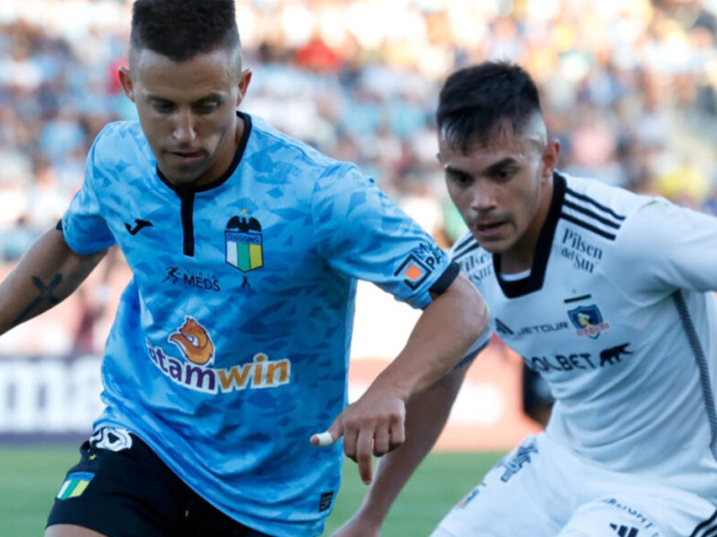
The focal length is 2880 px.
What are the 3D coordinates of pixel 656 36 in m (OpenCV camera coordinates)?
(4.47, -3.48, 43.12)

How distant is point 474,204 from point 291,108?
90.0ft

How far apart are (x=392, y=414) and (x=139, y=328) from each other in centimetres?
224

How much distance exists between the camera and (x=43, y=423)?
92.2 ft

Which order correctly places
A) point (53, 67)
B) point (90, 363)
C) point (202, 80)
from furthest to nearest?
1. point (53, 67)
2. point (90, 363)
3. point (202, 80)

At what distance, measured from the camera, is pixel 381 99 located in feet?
126

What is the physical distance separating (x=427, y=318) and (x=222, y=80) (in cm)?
86

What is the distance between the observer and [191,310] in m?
8.41

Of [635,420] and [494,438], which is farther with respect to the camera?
[494,438]

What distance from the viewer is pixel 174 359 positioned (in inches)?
338

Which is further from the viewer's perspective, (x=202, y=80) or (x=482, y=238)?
(x=482, y=238)

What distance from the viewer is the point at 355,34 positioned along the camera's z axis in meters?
40.0

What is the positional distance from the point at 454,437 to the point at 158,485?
72.2 ft

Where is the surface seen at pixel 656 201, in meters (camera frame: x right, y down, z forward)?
(0.97, -0.22, 9.33)

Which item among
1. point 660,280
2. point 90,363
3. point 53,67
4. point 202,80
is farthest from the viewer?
point 53,67

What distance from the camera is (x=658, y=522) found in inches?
360

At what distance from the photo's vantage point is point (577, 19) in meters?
42.4

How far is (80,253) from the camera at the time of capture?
30.5 feet

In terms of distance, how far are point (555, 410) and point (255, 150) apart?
2551mm

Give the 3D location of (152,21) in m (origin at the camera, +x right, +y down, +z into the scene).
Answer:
(-0.56, -0.67, 7.82)

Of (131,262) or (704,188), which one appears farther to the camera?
(704,188)

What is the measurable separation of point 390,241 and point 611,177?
30143 mm

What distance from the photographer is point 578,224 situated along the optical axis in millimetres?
9481
